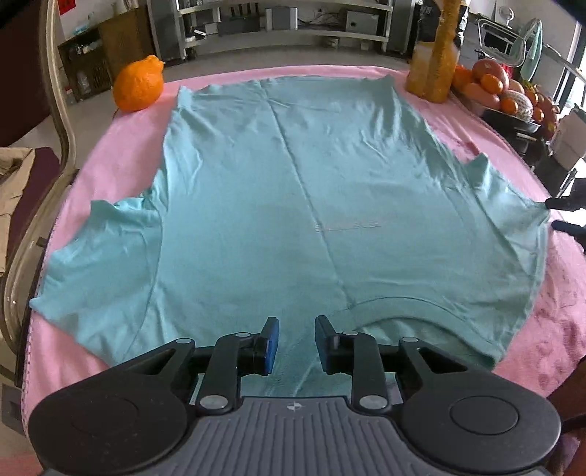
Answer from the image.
The distance from the camera to the spread teal shirt at (293, 205) is 24.0 cm.
Comparing the point at (286, 322) with the point at (336, 119), the nearer to the camera is the point at (286, 322).
The range from the camera to the point at (504, 271) is 20.5 cm.
From the viewpoint of this photo, the point at (281, 265) is 20.6 cm away.
